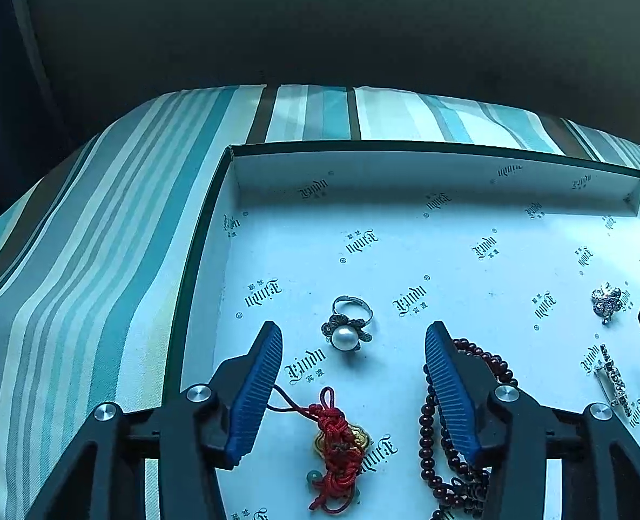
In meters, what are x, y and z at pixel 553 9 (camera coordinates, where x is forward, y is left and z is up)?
(0.340, -0.391, 0.434)

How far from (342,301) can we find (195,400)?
0.09 m

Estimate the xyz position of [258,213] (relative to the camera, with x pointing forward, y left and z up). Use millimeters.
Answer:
(192, 36, 27)

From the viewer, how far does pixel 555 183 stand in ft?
0.62

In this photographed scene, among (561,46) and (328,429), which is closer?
(328,429)

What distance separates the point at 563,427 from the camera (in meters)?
0.06

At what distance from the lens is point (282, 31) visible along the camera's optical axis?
445 mm

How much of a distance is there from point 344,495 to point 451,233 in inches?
5.78

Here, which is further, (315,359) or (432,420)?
(315,359)

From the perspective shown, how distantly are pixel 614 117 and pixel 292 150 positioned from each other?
0.77m

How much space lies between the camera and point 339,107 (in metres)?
0.29

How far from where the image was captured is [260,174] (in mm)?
188

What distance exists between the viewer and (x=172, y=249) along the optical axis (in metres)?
0.20

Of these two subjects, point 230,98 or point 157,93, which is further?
point 157,93

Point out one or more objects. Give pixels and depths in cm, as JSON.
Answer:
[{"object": "printed tray", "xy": [268, 169], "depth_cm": 18.6}]

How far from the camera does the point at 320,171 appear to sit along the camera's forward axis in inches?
7.43

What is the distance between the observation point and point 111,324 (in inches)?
6.07

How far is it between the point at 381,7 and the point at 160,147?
0.40 meters
